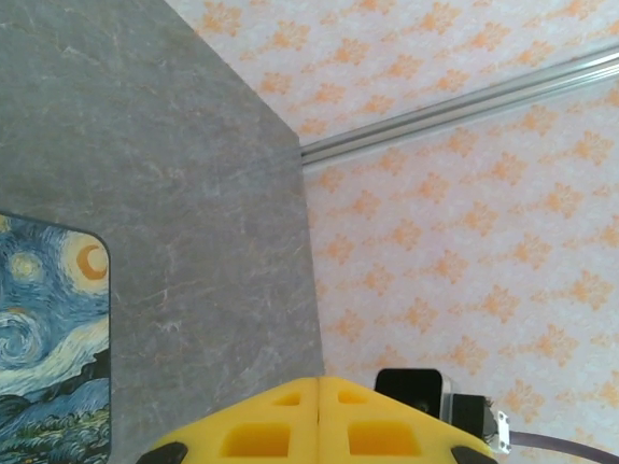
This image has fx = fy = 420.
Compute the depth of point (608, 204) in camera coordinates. 621 millimeters
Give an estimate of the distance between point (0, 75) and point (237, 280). 294 millimeters
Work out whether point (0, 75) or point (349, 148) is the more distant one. Point (349, 148)
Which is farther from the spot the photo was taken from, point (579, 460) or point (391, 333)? Point (391, 333)
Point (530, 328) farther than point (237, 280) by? 121 millimeters
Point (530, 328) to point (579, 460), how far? 180 millimeters
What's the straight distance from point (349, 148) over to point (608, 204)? 429 millimeters
